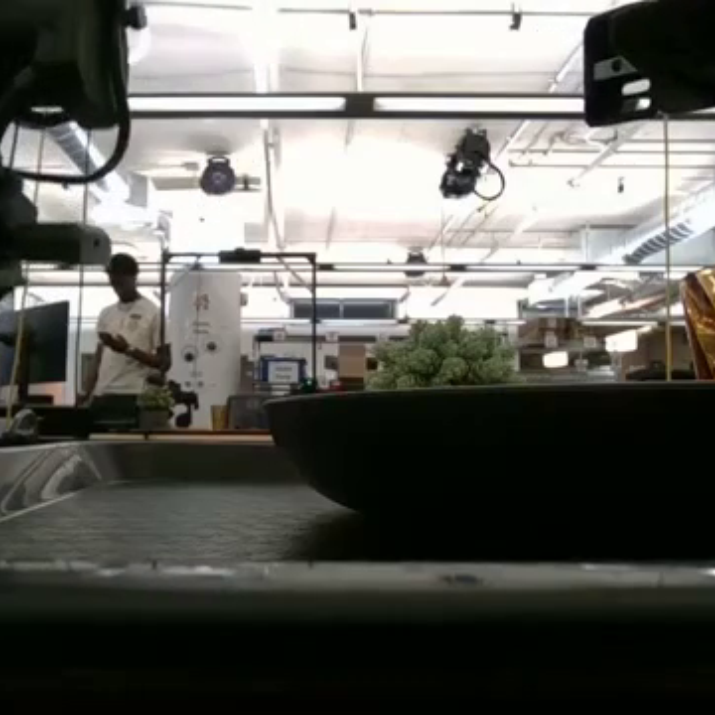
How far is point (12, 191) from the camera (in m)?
0.376
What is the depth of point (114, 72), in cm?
33.0
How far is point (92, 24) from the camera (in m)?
0.305
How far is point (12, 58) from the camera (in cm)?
30.5
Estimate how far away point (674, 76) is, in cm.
26.3
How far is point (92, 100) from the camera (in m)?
0.321
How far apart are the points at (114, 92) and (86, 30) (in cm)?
3.5
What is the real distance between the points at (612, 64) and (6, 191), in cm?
33.7
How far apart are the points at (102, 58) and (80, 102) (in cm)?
2.4
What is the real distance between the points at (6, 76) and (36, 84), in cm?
1.4
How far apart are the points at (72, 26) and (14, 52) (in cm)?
3.2
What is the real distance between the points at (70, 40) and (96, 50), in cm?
1.6
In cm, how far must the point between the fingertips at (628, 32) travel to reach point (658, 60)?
1.7
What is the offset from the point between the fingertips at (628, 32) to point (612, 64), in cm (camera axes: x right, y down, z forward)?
4.2, -3.1, 9.5
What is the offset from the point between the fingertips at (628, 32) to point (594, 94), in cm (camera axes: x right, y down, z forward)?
4.0, -2.1, 10.9
